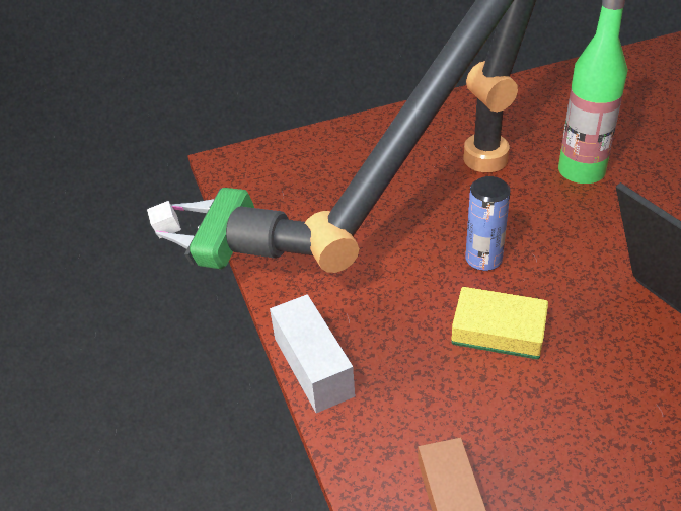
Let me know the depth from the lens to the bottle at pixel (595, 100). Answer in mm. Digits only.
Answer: 1149
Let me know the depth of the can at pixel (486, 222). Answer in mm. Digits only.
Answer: 1057
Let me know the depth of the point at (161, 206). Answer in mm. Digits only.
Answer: 1114
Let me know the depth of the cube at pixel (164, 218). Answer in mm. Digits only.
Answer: 1098
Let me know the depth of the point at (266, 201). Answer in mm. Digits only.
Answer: 1264
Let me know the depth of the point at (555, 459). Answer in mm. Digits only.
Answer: 898
